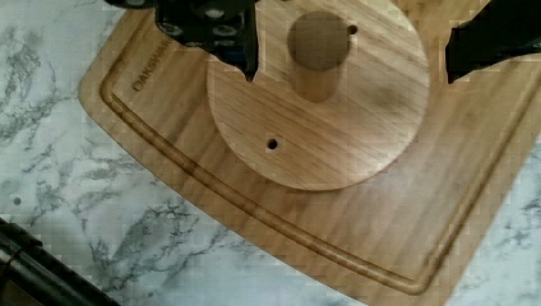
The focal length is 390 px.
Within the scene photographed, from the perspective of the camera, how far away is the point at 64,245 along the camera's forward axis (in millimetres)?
300

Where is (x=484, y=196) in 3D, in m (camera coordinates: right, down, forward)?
(0.138, 0.032, 0.262)

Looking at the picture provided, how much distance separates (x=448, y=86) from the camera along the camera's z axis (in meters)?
0.27

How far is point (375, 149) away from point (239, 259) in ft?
0.41

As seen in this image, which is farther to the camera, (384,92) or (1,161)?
(1,161)

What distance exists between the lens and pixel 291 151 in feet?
0.82

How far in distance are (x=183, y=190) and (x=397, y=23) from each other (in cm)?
18.2

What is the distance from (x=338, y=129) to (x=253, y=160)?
2.27 inches

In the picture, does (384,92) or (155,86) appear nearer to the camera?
(384,92)

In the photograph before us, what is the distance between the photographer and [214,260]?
287 millimetres

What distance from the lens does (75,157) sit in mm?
307

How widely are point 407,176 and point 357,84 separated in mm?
72

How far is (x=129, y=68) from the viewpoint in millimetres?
292

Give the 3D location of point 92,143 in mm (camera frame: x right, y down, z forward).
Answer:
(-143, -4, 307)

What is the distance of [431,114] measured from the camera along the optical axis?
0.27m

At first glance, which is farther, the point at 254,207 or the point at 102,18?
the point at 102,18

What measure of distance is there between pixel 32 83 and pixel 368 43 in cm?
26.4

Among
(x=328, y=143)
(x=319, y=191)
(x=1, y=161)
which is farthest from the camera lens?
(x=1, y=161)

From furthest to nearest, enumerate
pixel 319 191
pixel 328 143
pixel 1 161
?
pixel 1 161 → pixel 319 191 → pixel 328 143

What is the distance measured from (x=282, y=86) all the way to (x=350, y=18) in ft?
0.20

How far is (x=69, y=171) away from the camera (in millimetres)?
306

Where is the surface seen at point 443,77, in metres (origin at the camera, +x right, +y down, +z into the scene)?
(0.115, -0.050, 0.273)

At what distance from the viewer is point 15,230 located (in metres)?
0.22
